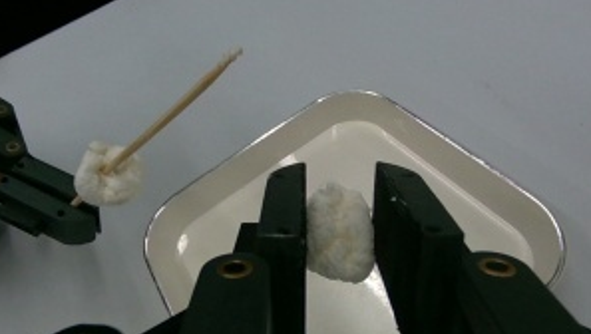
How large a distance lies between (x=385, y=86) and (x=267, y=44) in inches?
4.40

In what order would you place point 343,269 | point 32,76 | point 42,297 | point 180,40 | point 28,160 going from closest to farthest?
point 343,269
point 28,160
point 42,297
point 180,40
point 32,76

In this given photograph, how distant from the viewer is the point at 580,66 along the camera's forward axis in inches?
9.29

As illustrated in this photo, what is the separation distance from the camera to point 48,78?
1.303 feet

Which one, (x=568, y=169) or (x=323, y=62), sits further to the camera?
(x=323, y=62)

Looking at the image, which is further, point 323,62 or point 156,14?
point 156,14

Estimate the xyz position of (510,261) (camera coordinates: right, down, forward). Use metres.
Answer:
(0.035, 0.015, 0.070)

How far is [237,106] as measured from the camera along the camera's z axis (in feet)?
0.975

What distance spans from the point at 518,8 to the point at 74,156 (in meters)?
0.321

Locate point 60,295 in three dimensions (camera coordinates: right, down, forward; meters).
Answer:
(-0.126, 0.069, 0.233)

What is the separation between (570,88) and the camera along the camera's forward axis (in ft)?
0.747

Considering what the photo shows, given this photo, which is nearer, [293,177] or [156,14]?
[293,177]

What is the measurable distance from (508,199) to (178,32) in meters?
0.314

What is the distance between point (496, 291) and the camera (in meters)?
0.062

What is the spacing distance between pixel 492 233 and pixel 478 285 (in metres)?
0.136

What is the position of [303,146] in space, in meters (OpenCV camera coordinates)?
(0.005, -0.012, 0.252)

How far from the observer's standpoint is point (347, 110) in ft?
0.823

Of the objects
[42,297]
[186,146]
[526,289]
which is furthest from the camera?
[186,146]

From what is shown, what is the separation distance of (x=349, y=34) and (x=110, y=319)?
0.238m

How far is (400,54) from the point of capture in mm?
285

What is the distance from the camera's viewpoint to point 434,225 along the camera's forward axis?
0.073 meters

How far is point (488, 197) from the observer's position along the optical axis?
0.192 metres

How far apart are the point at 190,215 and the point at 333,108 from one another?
0.101 m
